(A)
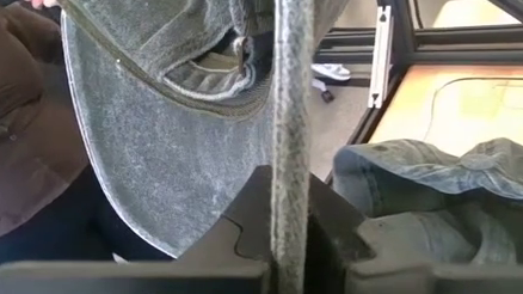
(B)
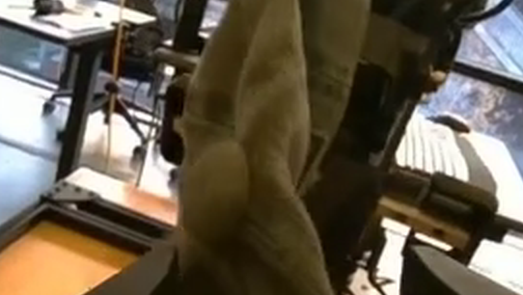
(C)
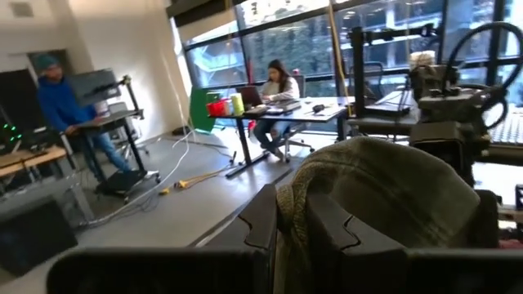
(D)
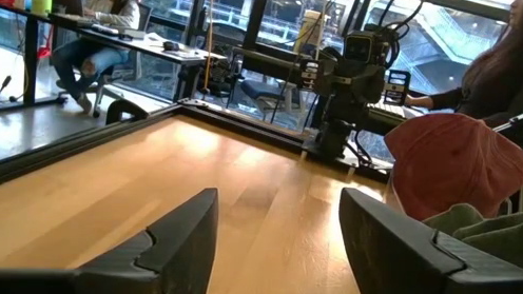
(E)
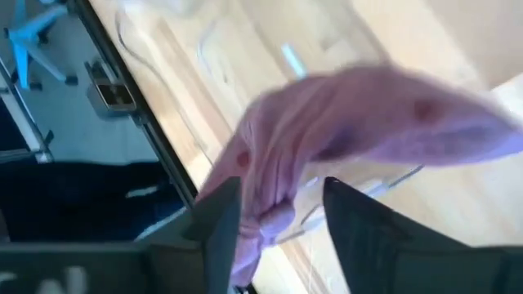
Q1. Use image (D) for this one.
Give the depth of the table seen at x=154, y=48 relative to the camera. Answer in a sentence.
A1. The distance from the camera to the table seen at x=154, y=48 is 211.5 cm.

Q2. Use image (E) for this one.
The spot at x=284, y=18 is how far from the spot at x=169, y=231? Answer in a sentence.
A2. Measured in 3D, the distance from the spot at x=169, y=231 to the spot at x=284, y=18 is 27.3 cm.

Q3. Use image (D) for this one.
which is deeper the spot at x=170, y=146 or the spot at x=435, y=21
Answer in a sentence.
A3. Of the spot at x=170, y=146 and the spot at x=435, y=21, the camera is farther from the spot at x=435, y=21.

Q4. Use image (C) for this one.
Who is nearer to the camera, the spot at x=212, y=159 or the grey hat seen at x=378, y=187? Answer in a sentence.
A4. Between the spot at x=212, y=159 and the grey hat seen at x=378, y=187, the lens is nearest to the grey hat seen at x=378, y=187.

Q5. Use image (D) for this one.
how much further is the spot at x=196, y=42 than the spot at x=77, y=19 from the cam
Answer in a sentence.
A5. The distance from the camera to the spot at x=196, y=42 minus the distance to the spot at x=77, y=19 comes out to 128.2 cm.

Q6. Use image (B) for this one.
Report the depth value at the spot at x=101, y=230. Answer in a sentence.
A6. The camera is separated from the spot at x=101, y=230 by 78.5 cm.

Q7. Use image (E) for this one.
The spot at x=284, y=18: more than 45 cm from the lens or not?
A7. nope

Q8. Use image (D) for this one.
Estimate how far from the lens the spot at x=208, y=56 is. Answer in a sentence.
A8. From the look of it, the spot at x=208, y=56 is 241.4 cm from the camera.

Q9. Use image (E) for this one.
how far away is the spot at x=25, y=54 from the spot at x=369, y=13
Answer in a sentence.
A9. The actual distance between the spot at x=369, y=13 and the spot at x=25, y=54 is close to 220.1 cm.

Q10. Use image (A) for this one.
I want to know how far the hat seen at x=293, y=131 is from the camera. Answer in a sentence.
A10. The distance between the camera and the hat seen at x=293, y=131 comes out to 6.5 cm.

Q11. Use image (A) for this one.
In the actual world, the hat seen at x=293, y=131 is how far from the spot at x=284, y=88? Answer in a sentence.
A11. Between the hat seen at x=293, y=131 and the spot at x=284, y=88, the distance is 0.7 cm.

